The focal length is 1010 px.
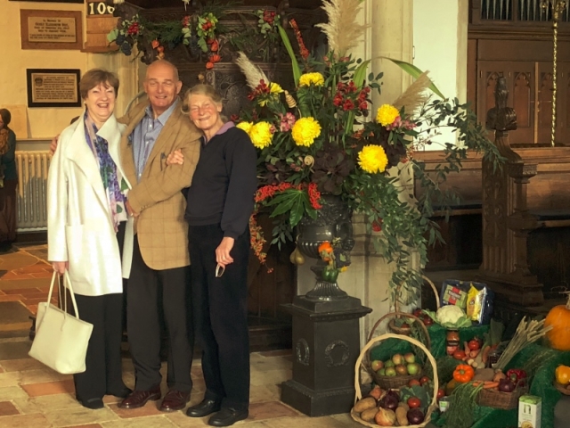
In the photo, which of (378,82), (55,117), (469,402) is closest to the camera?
(469,402)

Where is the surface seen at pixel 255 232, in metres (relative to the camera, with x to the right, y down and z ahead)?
(-0.16, 0.10, 5.32)

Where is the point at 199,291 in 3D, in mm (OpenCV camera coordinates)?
(-398, 360, 4746)

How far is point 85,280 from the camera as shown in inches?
193

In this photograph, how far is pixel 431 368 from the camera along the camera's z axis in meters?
5.07

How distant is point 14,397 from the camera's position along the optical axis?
524 cm

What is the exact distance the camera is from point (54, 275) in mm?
4930

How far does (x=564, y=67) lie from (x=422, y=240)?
4925 millimetres

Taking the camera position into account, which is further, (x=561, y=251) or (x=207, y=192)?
(x=561, y=251)

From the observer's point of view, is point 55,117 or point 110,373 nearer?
point 110,373

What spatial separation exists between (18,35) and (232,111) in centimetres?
613

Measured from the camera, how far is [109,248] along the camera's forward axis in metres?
4.91

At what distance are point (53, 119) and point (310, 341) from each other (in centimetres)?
742

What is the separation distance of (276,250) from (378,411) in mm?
1780

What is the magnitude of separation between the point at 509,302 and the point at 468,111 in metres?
1.15

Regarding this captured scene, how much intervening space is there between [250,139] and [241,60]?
59 cm

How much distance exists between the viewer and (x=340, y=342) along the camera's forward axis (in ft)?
16.4

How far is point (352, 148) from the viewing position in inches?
193

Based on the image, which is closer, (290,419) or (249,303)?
(290,419)

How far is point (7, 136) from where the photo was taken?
10414 millimetres

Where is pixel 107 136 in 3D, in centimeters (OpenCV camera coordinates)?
(-86, -37, 494)

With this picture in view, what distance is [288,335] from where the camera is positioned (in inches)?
246

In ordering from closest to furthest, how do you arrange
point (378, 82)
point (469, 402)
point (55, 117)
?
point (469, 402) → point (378, 82) → point (55, 117)
